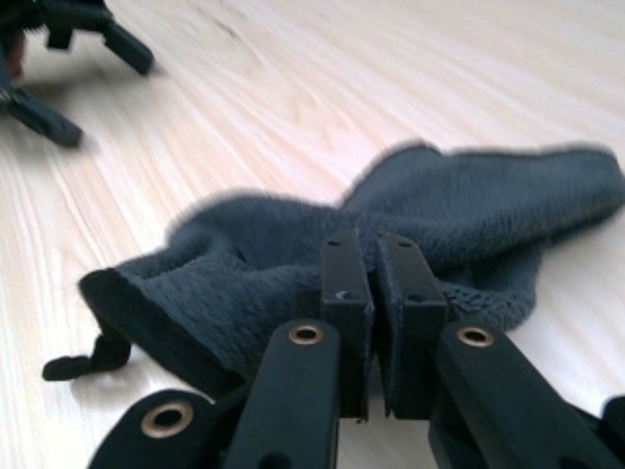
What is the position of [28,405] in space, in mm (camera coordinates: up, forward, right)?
(-77, 193, -128)

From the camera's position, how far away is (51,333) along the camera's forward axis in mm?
215

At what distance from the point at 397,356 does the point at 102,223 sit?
235 millimetres

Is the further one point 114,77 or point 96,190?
point 114,77

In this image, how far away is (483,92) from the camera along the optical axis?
0.985ft

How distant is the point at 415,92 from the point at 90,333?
259 mm

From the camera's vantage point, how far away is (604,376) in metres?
0.173

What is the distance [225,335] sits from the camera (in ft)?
0.436

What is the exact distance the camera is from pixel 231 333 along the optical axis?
5.25 inches

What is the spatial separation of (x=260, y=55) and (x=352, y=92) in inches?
3.96

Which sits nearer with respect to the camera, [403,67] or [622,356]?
[622,356]

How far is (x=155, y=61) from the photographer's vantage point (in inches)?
14.86

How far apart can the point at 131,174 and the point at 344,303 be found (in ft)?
0.826

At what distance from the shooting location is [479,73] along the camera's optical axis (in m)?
0.315

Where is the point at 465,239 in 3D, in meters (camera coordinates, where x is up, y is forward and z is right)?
(-0.002, 0.175, 0.064)

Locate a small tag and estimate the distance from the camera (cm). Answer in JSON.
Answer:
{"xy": [86, 358], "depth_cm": 19.3}

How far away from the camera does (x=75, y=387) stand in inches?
7.69

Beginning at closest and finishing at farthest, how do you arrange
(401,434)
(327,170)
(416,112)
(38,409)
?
(401,434)
(38,409)
(327,170)
(416,112)
